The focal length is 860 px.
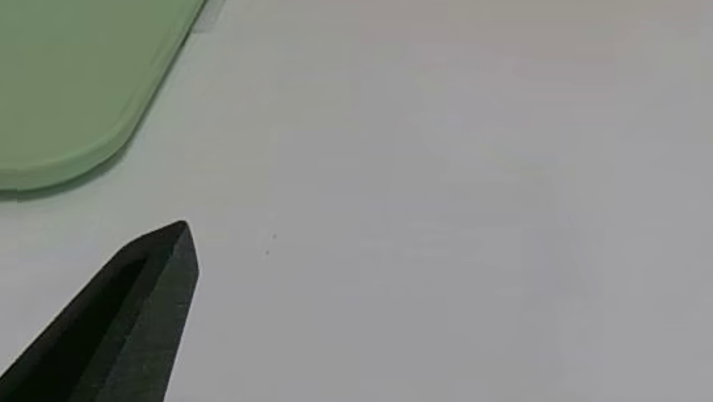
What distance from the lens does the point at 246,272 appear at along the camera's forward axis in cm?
23.7

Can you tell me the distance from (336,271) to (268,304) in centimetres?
2.2

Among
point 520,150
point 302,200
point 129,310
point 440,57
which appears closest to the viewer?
point 129,310

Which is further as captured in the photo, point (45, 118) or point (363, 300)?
point (45, 118)

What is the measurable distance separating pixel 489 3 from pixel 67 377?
0.30 m

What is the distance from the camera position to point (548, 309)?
0.769ft

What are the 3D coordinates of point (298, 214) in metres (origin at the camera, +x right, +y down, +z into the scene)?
(-0.016, 0.005, 0.257)

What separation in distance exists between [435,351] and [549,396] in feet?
0.10

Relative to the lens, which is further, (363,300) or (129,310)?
(363,300)

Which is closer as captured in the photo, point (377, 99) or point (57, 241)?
point (57, 241)

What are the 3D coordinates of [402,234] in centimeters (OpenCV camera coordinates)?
(1.4, 1.0, 25.3)

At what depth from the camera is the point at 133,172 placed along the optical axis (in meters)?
0.27

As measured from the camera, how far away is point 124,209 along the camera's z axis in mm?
253

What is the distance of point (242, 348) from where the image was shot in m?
0.22

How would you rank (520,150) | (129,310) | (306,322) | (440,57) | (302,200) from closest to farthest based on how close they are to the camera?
1. (129,310)
2. (306,322)
3. (302,200)
4. (520,150)
5. (440,57)

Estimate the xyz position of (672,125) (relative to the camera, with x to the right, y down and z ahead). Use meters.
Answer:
(0.116, -0.028, 0.308)

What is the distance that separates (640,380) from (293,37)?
0.18 meters

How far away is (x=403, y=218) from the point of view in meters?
0.26

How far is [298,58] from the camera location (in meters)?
0.32

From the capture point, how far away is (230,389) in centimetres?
20.7

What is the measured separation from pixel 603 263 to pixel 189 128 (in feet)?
0.45

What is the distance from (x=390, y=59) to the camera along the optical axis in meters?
0.33

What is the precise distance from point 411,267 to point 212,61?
4.64 inches
